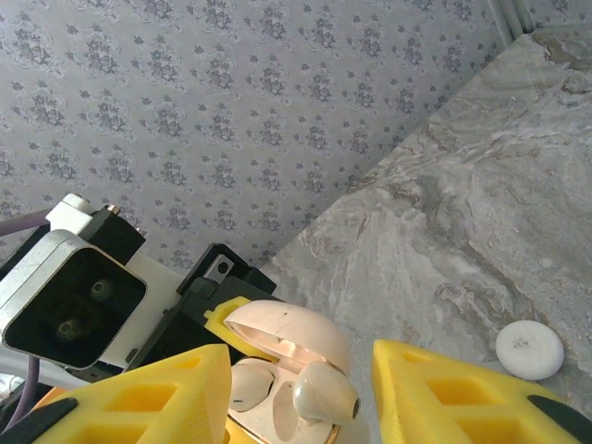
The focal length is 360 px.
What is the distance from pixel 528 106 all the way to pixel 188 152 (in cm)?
53.1

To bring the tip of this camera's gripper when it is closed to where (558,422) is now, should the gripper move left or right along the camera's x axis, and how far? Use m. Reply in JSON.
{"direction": "right", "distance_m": 0.039}

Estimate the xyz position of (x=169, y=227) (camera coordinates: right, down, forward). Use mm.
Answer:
(-236, 9, 668)

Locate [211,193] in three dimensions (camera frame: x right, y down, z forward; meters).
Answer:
(-0.157, -0.052, 0.663)

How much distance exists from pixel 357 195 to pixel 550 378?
1.317 feet

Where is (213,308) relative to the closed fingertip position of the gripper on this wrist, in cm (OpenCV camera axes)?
(-3.7, 0.2, 6.2)

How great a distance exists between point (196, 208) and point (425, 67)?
1.644 feet

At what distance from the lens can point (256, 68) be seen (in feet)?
1.952

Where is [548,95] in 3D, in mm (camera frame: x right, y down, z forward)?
(350, -176, 497)

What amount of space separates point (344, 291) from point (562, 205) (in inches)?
10.84

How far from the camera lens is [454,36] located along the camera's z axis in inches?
25.95

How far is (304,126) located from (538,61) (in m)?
0.385

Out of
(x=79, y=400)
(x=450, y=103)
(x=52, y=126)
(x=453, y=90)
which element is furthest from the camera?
(x=453, y=90)

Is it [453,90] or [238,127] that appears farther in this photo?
[453,90]

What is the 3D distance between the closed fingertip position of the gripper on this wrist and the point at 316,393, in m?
0.025

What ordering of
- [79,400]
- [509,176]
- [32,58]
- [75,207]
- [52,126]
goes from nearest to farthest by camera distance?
1. [79,400]
2. [75,207]
3. [509,176]
4. [32,58]
5. [52,126]

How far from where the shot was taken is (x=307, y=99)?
2.093ft

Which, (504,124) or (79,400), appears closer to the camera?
(79,400)

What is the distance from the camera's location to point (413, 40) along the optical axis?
64.2 cm

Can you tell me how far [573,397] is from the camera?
0.901 ft

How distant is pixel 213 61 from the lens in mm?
573

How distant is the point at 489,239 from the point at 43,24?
652mm

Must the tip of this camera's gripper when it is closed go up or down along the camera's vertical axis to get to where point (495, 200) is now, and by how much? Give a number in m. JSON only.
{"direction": "up", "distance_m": 0.063}

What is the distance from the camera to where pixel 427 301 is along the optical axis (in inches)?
16.18

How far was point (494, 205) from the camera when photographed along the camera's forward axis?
0.436 meters

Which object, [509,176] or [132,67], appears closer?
[509,176]

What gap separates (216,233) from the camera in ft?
2.292
